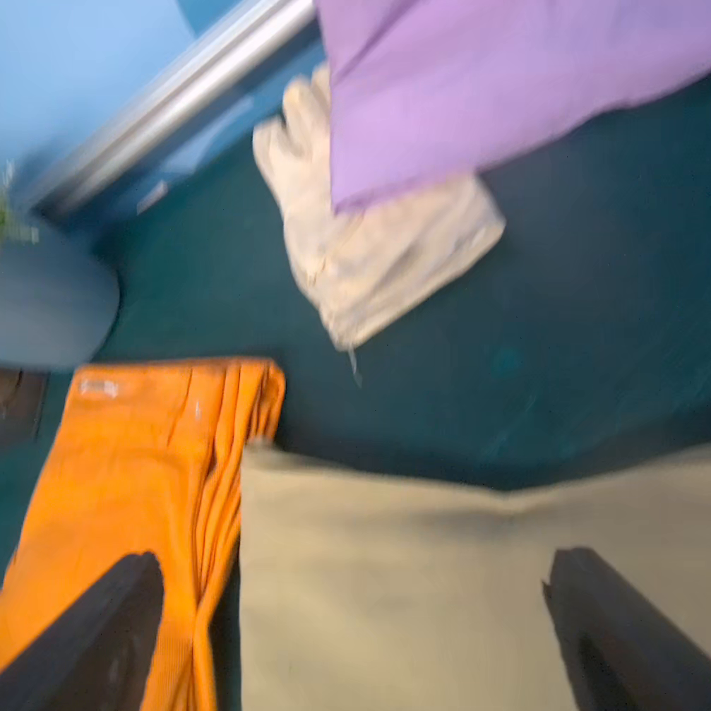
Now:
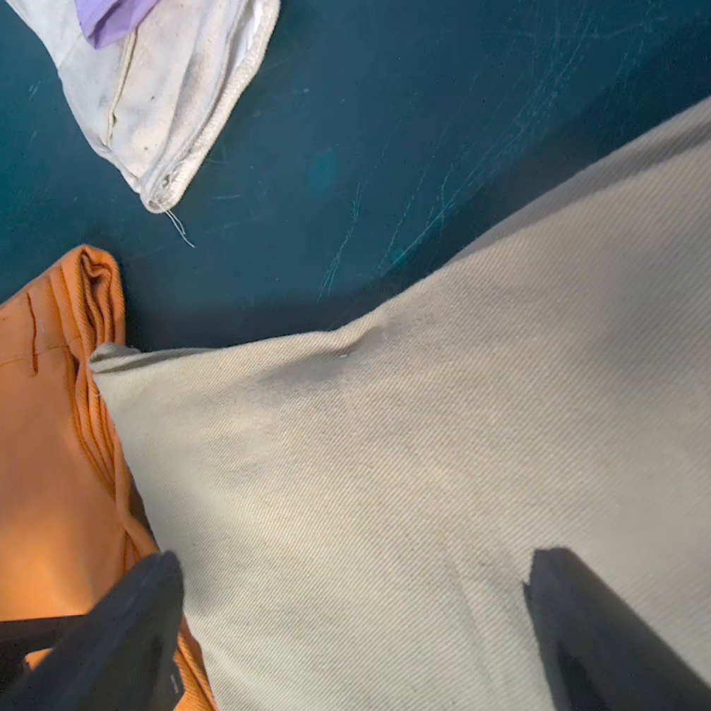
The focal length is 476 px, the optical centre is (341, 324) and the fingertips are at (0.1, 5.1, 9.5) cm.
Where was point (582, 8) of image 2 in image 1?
out of view
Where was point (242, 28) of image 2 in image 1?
[467, 240]
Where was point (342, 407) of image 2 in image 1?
[509, 567]
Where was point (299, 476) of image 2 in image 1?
[452, 624]
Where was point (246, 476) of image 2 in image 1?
[386, 609]
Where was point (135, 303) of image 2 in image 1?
[290, 412]
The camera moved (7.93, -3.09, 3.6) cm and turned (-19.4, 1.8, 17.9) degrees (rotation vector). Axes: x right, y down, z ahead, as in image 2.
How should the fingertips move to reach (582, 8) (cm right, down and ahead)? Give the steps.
In image 1: out of view, so can't triangulate
Depth ≈ 15.9 cm
Right of the camera ≈ 8.1 cm
Down from the camera ≈ -9.8 cm
Offset = (right, down, depth) − fingertips = (8.1, -9.8, 15.9) − (0.1, 5.1, 9.5) = (8.0, -14.9, 6.4) cm
Between the fingers? no
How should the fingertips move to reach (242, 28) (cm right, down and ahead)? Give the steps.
In image 1: (467, 240)
Lens distortion: small
Corrected for the turn = (467, 240) rotated by (19.4, -1.8, -17.9) degrees = (405, 20)
Parallax in x = 405 − 242 = 163 px
Pixels from centre = 405 − 341 = 64 px
Depth = (focal length × move right − pixels from centre × move ahead) ÷ parallax = (476 × 7.93 − 64 × 3.6) ÷ 163 = (3774.68 − 230.4) ÷ 163 = 3544.28 ÷ 163 = 21.7 cm
Right of the camera ≈ -4.5 cm
Down from the camera ≈ -12.6 cm
Offset = (right, down, depth) − fingertips = (-4.5, -12.6, 21.7) − (0.1, 5.1, 9.5) = (-4.6, -17.7, 12.2) cm
Between the fingers? no
